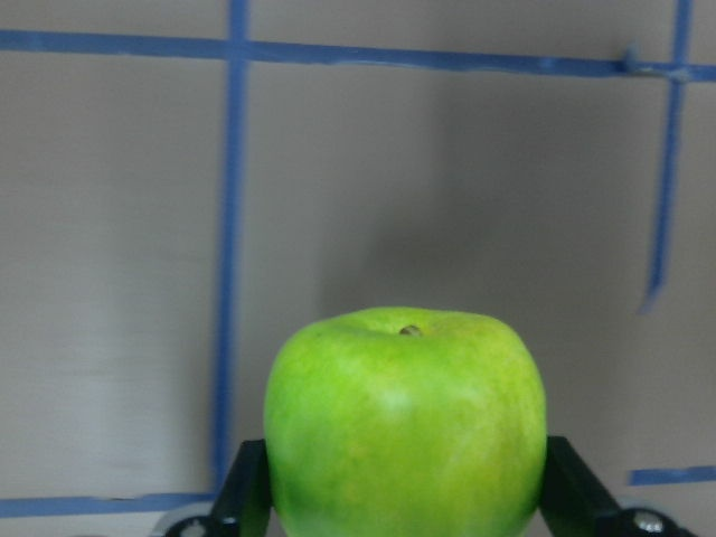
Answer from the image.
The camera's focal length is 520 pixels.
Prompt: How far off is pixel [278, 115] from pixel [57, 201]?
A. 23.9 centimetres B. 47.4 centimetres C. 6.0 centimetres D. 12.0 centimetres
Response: D.

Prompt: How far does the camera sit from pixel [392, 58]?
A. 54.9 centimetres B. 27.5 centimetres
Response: B.

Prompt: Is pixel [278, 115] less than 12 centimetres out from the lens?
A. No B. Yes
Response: A.

